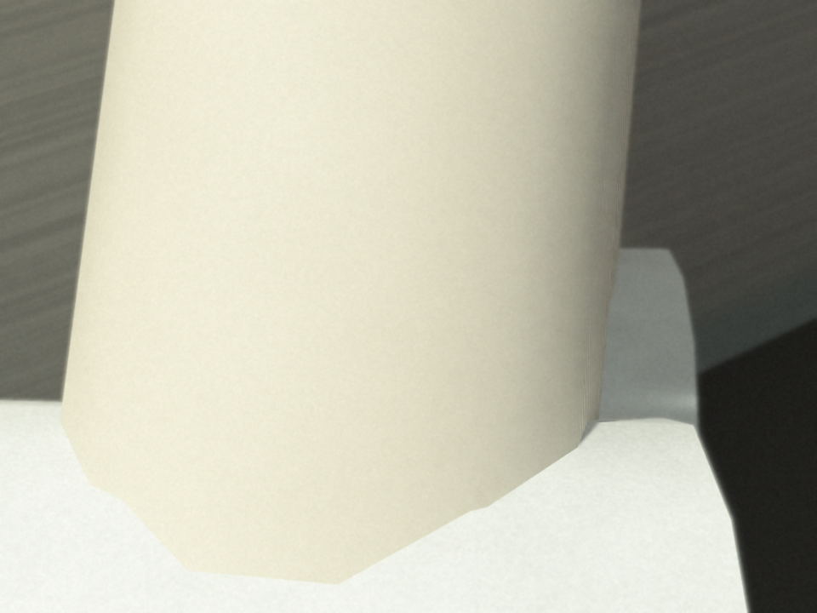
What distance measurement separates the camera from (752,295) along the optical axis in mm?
552

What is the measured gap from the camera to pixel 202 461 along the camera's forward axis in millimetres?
114

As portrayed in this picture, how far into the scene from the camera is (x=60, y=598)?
112 mm

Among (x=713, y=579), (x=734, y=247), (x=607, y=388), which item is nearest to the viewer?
(x=713, y=579)

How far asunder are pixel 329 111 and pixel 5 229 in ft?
0.705

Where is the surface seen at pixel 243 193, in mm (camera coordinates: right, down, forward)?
(-19, -13, 116)

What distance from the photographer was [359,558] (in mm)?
113

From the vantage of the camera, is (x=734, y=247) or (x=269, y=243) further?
(x=734, y=247)

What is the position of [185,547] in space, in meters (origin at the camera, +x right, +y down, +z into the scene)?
(-0.025, 0.027, 0.114)

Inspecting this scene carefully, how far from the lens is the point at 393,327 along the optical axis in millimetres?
115

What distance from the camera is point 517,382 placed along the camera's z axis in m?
0.122

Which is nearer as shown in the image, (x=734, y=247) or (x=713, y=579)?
(x=713, y=579)

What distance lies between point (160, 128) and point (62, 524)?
0.157 ft

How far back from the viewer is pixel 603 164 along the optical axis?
0.133 metres

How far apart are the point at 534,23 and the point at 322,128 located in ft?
0.094

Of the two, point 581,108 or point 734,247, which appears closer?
point 581,108

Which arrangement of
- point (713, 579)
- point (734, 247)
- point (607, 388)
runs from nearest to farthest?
point (713, 579)
point (607, 388)
point (734, 247)

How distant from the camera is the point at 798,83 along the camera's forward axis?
0.440 metres

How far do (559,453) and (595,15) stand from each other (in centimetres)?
5.6

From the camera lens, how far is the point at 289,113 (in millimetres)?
117

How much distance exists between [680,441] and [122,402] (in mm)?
70

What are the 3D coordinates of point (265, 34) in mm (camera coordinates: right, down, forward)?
(-16, -31, 118)

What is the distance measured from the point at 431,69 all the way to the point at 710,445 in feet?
1.310
